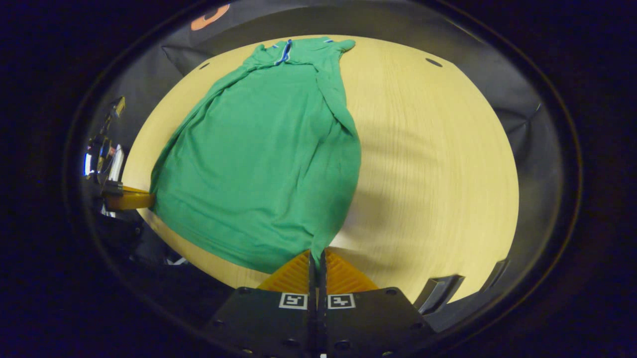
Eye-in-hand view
Prompt: Tell me how far into the scene the spot at pixel (447, 129) sits, measured from the camera. Give it in inches. Answer in JSON.
Response: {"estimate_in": 6.2}

Prompt: How far is the spot at pixel (447, 129) to the spot at pixel (424, 241)? Give it in inches. Answer in JSON.
Response: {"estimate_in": 6.8}

Prompt: Please tell me the depth of the spot at pixel (345, 95) as seen from the camera. Give it in inches. Answer in JSON.
Response: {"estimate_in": 7.2}

Prompt: In the actual world, the spot at pixel (351, 165) is how far from the spot at pixel (310, 84)? Give it in inches. Answer in JSON.
Response: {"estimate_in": 6.4}

Prompt: Does the spot at pixel (424, 241) sit beyond the 10 inches mark from the camera? Answer in JSON.
Response: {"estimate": false}

